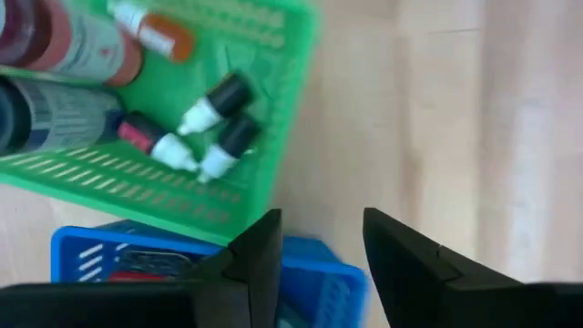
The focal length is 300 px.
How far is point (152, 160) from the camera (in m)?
0.178
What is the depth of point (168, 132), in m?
0.174
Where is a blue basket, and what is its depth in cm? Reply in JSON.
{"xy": [324, 285], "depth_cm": 18.8}
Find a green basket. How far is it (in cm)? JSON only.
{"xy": [256, 35], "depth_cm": 16.7}
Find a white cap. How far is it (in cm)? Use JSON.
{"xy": [201, 117], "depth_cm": 16.4}
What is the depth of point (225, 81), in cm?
16.0
